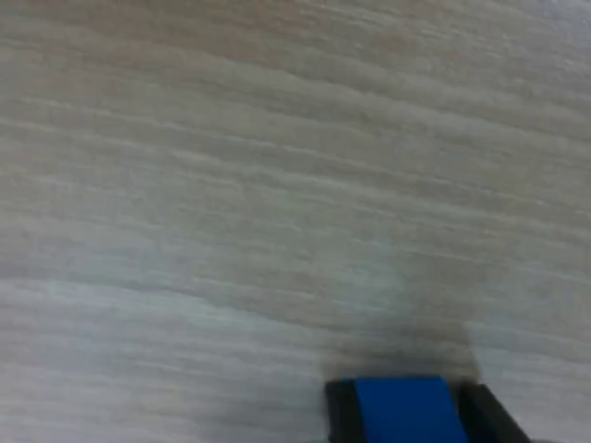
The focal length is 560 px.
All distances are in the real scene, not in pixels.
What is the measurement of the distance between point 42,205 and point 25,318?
33 mm

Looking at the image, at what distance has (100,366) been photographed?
0.15 m

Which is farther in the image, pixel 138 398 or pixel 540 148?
pixel 138 398

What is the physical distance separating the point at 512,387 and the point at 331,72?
0.10 m

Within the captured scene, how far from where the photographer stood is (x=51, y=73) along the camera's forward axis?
0.380 feet

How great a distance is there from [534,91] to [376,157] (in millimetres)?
36

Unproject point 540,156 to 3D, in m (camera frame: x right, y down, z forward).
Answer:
(0.056, -0.015, 0.129)

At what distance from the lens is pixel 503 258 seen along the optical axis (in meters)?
0.14

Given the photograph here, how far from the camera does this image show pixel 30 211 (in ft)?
0.42

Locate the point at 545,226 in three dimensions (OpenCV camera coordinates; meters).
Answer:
(0.061, 0.001, 0.138)

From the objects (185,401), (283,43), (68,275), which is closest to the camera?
(283,43)

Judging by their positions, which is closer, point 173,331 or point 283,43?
point 283,43

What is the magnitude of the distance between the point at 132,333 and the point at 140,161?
4.8 centimetres

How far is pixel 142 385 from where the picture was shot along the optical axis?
0.506ft

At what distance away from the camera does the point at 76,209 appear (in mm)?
130

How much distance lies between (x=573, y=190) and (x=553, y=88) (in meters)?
0.03

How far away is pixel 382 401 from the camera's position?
0.14 meters

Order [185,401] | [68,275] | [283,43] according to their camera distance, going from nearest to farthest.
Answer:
1. [283,43]
2. [68,275]
3. [185,401]

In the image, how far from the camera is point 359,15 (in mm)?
113

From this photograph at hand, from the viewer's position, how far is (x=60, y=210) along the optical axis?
130 mm

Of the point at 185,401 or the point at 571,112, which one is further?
the point at 185,401

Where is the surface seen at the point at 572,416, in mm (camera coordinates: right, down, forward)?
(82, 57, 167)
